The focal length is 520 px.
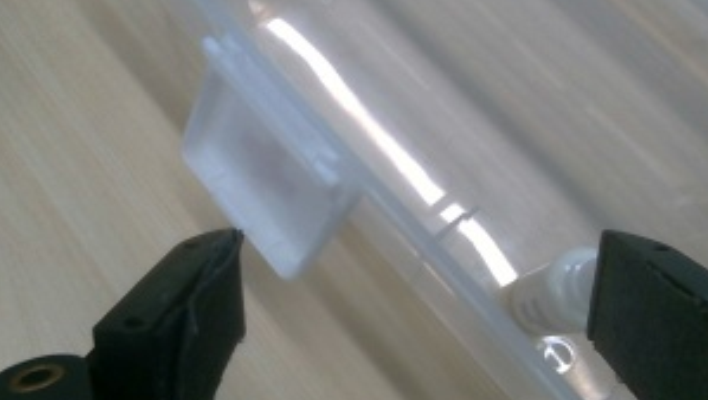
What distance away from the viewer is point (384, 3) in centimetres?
27.9

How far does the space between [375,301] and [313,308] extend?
28 millimetres

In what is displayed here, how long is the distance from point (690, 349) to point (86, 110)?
0.274 metres

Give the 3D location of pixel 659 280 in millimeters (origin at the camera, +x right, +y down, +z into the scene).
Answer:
(49, 13, 80)

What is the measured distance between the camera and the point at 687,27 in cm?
27.0

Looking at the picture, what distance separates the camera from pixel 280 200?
0.594 ft

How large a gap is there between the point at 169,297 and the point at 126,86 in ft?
0.743

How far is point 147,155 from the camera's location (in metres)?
0.257

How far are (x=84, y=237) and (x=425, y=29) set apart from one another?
19.9cm

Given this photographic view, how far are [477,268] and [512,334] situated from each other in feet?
0.110

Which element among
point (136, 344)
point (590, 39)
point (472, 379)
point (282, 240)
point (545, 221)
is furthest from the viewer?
point (590, 39)

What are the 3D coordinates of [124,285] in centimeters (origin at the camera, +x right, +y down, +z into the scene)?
(-10.6, 4.0, 23.8)

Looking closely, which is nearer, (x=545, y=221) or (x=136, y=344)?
(x=136, y=344)

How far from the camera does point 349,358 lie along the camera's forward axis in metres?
0.225

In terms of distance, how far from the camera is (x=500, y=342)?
22.5cm

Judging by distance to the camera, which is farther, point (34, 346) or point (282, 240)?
point (34, 346)

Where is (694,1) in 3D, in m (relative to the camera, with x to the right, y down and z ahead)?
(0.183, -0.107, 0.275)

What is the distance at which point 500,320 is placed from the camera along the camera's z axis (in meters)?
0.228

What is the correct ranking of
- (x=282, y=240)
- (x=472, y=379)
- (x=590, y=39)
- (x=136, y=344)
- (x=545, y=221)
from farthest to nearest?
1. (x=590, y=39)
2. (x=545, y=221)
3. (x=472, y=379)
4. (x=282, y=240)
5. (x=136, y=344)

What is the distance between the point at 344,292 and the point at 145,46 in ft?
0.544

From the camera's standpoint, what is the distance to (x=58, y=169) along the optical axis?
25.6cm

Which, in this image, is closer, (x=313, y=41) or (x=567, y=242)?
(x=567, y=242)

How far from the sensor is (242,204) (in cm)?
19.1
